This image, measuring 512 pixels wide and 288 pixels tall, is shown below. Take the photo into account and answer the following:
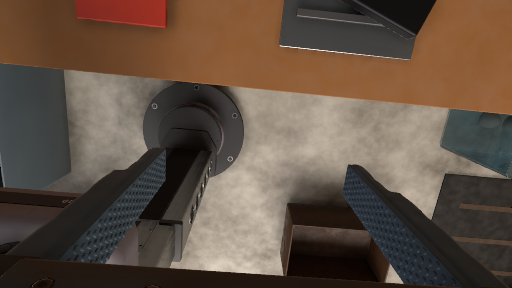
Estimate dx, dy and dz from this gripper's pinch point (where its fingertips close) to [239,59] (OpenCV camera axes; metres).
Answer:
(-0.032, -0.185, 0.354)

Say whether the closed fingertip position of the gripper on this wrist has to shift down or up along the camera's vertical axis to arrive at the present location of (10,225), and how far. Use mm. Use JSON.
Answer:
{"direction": "down", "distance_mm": 73}

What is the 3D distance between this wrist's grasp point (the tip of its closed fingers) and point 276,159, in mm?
1263

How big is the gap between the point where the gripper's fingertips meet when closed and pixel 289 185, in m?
1.324

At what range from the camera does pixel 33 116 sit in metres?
1.160

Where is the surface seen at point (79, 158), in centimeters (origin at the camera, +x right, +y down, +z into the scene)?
(-88.5, 7.3, 144.4)

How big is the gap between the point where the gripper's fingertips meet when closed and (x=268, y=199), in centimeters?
134.7

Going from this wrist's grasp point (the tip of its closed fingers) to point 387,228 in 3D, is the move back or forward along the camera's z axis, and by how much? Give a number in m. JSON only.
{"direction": "back", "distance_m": 0.062}

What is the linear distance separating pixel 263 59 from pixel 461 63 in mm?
393

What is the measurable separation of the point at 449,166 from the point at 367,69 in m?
1.237

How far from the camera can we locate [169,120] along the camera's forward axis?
4.129 feet

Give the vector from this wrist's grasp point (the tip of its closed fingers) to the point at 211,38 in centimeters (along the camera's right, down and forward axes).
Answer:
(-8.5, -22.2, 34.3)

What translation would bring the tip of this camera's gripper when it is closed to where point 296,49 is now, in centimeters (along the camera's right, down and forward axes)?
(7.8, -20.3, 35.1)

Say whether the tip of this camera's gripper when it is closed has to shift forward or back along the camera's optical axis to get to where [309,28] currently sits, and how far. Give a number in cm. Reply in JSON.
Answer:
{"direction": "forward", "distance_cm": 33.6}

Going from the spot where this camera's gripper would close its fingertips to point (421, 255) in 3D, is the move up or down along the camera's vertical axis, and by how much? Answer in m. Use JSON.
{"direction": "down", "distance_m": 0.025}

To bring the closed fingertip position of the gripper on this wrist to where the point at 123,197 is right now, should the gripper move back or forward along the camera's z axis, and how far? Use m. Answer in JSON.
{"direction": "back", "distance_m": 0.073}

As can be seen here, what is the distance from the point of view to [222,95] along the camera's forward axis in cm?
132.6

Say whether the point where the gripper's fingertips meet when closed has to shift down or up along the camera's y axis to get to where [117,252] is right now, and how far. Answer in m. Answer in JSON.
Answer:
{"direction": "down", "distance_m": 0.113}

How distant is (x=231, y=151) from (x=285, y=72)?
0.868m

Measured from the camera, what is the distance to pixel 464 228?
158.1 centimetres
